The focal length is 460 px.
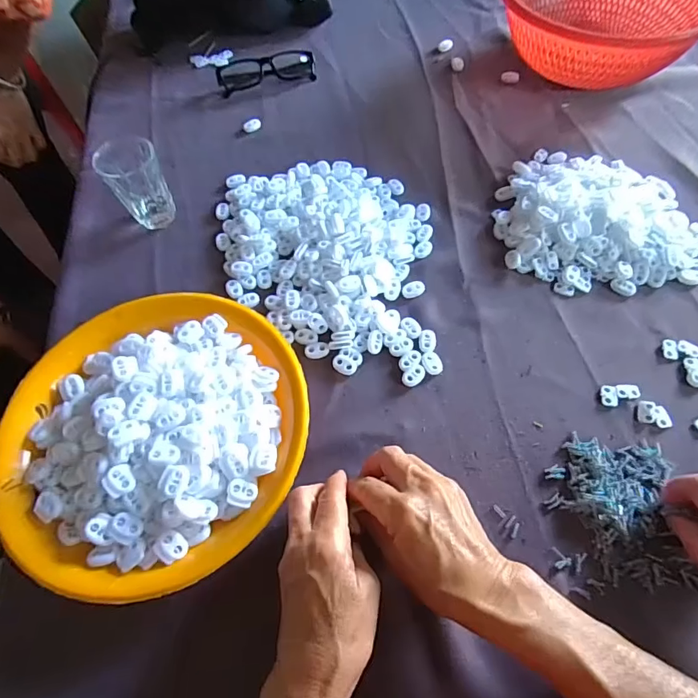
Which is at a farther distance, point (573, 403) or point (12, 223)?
point (12, 223)

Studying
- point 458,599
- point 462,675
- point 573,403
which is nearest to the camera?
point 458,599

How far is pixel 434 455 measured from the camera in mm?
374

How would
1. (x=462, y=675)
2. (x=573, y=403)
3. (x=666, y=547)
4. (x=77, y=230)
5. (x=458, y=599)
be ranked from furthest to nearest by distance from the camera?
(x=77, y=230), (x=573, y=403), (x=666, y=547), (x=462, y=675), (x=458, y=599)

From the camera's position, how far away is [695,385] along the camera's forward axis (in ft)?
1.281

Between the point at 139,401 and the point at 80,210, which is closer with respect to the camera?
the point at 139,401

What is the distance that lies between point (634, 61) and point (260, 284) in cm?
49.9

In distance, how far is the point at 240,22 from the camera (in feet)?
2.308

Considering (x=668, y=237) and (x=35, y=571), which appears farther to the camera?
(x=668, y=237)

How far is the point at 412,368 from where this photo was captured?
409mm

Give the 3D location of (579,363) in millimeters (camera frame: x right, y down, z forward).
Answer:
(206, 13, 408)

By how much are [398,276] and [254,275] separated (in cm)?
14.7

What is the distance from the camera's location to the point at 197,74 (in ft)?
2.147

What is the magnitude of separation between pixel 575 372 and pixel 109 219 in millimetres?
513

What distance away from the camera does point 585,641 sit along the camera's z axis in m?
0.254

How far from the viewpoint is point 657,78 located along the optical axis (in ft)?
1.985

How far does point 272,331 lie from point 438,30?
583mm

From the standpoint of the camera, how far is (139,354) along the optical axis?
37.8 centimetres

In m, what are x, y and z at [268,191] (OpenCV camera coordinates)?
(-0.092, -0.178, 0.518)

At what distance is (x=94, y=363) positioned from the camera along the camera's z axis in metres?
0.401

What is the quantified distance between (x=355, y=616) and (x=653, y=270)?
41.4 cm

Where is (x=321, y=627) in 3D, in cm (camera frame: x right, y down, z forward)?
(-1.5, 15.8, 25.9)

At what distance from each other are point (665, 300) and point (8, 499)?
1.935 feet
